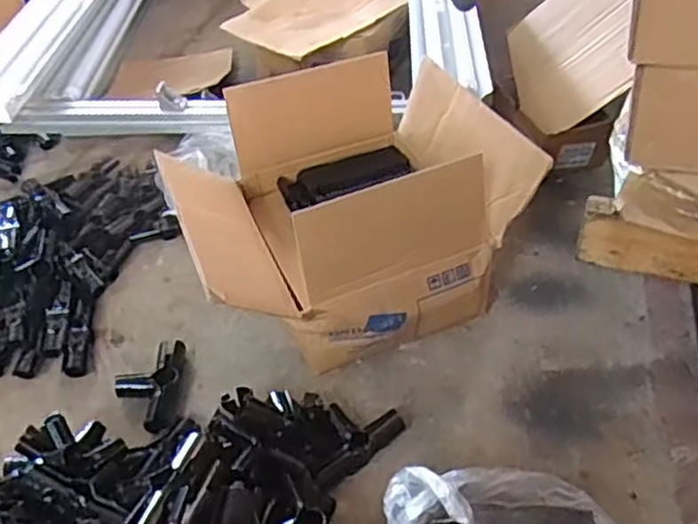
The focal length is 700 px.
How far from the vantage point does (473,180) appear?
3.024 ft

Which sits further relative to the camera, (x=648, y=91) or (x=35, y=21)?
(x=35, y=21)

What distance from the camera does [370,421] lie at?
0.904 meters

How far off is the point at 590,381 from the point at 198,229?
56.4cm

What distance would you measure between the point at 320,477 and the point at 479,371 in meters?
0.273

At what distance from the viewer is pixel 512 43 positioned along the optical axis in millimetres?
1445

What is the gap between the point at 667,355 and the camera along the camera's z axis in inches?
38.64

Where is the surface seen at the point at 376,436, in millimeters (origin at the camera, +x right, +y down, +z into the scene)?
(35, 217, 873)

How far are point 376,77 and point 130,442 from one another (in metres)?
0.656

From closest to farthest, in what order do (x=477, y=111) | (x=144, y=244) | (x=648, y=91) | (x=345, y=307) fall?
(x=648, y=91) < (x=345, y=307) < (x=477, y=111) < (x=144, y=244)

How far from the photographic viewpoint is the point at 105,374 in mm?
982

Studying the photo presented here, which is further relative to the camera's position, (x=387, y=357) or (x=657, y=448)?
(x=387, y=357)

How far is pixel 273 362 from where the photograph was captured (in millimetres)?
995

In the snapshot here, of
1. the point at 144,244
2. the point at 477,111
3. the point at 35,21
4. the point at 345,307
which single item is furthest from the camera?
the point at 35,21

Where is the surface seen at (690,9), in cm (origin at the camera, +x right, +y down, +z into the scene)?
(35.2, -26.0, 72.3)

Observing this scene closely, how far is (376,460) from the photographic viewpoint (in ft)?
2.875

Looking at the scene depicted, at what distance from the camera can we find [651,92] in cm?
80.7

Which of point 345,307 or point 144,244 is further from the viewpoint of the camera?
point 144,244

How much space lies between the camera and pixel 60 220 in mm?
1131

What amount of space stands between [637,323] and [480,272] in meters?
0.260

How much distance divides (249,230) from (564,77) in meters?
0.656

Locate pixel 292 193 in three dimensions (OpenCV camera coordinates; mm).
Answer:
(-92, -112, 1142)

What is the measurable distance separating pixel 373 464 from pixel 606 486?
0.281 meters
